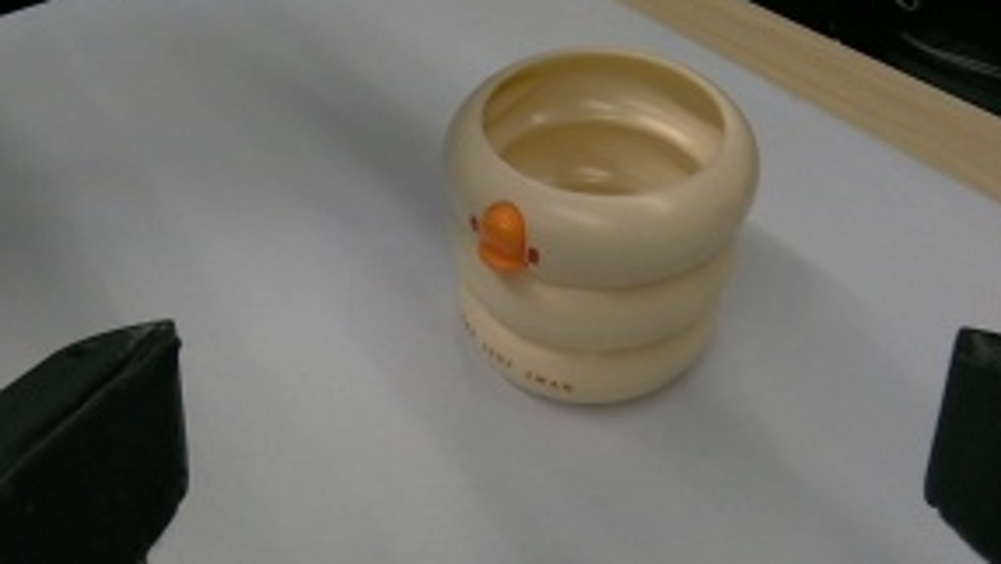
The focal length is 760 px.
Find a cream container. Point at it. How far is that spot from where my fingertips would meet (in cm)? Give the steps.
Where the fingertips would meet: at (538, 331), depth ≈ 11.2 cm
Cream container: at (600, 152), depth ≈ 28.6 cm
Ahead = object depth - fingertip depth = 28.6 - 11.2 = 17.4 cm
Right of the fingertips ≈ 3.7 cm
Down from the fingertips ≈ -5.7 cm
Straight-line distance = √(ahead² + right² + down²) = √(17.4² + 3.7² + (-5.7)²) = 18.7 cm
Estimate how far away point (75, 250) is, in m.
0.358
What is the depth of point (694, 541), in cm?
25.3
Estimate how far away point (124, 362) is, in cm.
7.7
